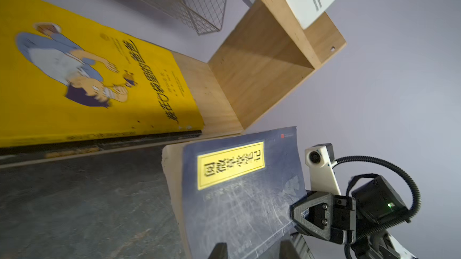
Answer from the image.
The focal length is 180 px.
To set a cup at the far right of the pair in the image, next to which object should it go, the yellow book near (75, 84) or the thin navy book near (241, 192)?
Answer: the thin navy book
In a 1x2 grid whose cells are indexed by decreasing x, which cell contains the yellow book near (75, 84), column 1 or column 0?
Answer: column 1
If someone pokes the left side of the black book near (75, 153) from the camera's perspective, does it slide closer or farther with respect to the thin navy book near (241, 192)?
Answer: closer
